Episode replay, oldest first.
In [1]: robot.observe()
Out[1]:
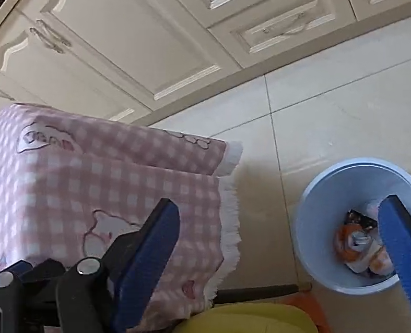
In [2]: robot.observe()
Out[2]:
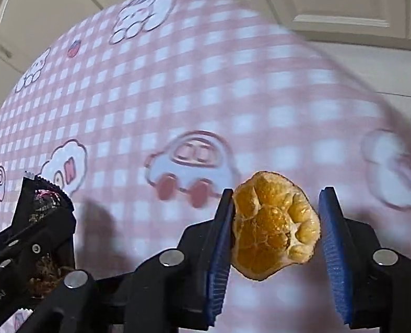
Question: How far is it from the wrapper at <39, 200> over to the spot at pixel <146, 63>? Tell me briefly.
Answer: About 13.6 cm apart.

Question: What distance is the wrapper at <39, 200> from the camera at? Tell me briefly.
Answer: Close to 19.7 cm.

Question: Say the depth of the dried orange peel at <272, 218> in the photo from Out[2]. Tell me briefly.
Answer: Around 11.7 cm.

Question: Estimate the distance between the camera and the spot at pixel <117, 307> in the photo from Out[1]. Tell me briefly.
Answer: That's 7.5 cm.

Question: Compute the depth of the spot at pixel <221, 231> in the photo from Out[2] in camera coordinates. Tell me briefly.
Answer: Depth: 9.8 cm.

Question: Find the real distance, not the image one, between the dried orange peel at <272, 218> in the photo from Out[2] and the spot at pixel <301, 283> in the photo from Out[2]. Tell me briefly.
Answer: It comes to 5.2 cm.

